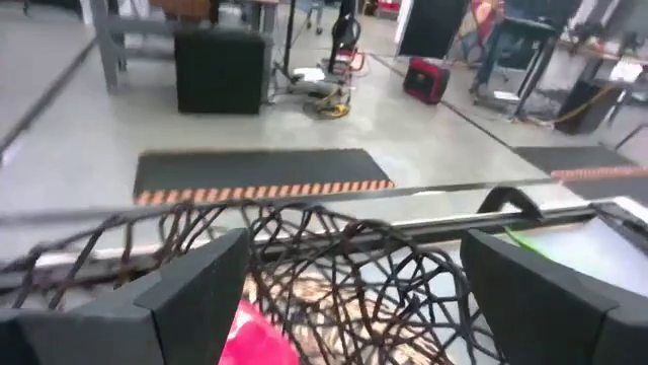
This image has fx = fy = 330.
If the hand keeps moving straight where it points, how far until the fingertips are level with the basket at 356,317?
About 10.3 centimetres.
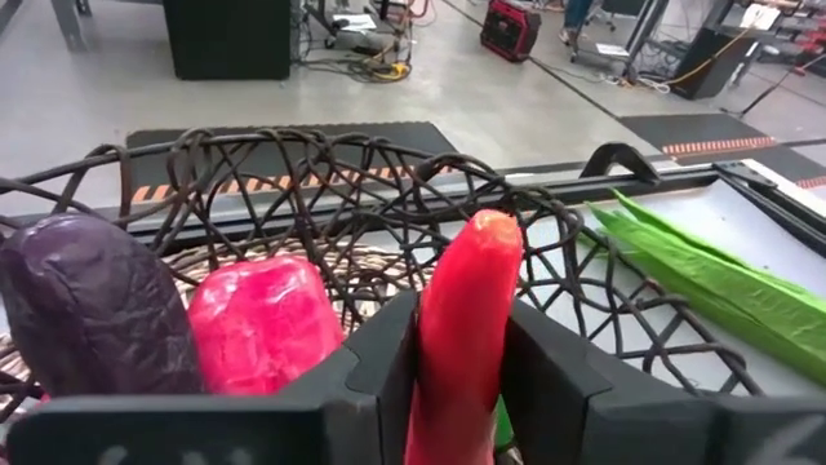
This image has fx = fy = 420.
If the hand keeps moving straight where it points, how far until the fingertips are level with the eggplant at 98,322?
About 0.6 centimetres.
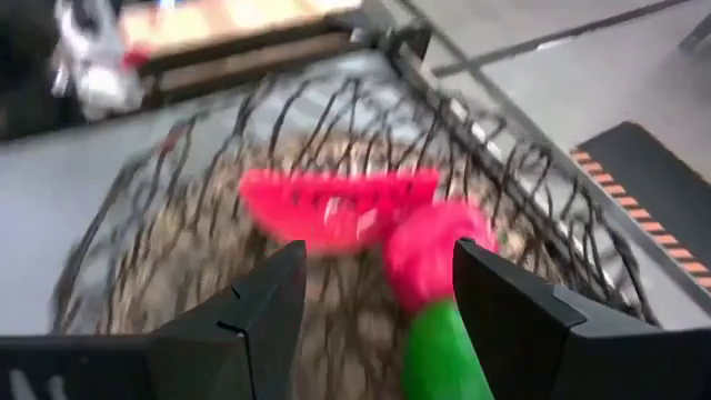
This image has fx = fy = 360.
If the hand keeps moving straight where it points, how far until the fingertips are level with the watermelon slice at 329,210?
About 13.4 centimetres.
